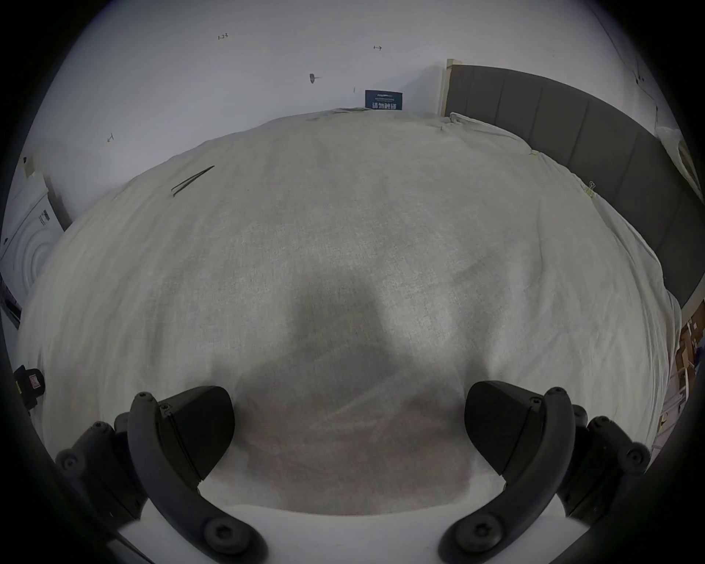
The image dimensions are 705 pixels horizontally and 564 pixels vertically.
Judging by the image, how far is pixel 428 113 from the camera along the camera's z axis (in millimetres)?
712

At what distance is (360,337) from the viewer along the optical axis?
0.095 metres

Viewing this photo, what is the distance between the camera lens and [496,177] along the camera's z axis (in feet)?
0.743

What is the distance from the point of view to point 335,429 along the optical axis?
71 mm

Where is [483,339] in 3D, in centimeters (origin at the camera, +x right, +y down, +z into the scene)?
(6.8, 3.0, 9.3)

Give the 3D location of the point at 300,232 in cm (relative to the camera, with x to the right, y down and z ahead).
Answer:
(-3.7, -3.5, 14.0)

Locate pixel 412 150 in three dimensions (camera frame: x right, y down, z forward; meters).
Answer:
(0.091, -0.199, 0.266)

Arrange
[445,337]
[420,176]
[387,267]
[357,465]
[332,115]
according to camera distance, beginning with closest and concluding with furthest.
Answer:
[357,465], [445,337], [387,267], [420,176], [332,115]

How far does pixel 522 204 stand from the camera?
0.607 feet

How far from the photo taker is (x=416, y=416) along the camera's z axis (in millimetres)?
73

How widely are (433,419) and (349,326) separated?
2.28 inches

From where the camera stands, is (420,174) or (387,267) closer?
(387,267)

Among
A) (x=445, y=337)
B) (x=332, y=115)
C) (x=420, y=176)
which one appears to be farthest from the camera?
(x=332, y=115)

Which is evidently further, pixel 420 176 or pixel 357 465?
pixel 420 176

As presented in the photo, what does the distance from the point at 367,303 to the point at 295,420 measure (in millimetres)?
65

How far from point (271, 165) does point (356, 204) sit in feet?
0.510

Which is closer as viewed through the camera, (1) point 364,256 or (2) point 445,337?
(2) point 445,337

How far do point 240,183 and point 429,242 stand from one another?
0.699 feet

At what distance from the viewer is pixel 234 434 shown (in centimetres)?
6.5

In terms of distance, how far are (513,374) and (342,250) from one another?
4.85 inches

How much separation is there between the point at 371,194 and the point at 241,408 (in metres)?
0.180

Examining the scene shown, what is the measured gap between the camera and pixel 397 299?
10.8 centimetres

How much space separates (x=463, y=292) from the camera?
0.111m
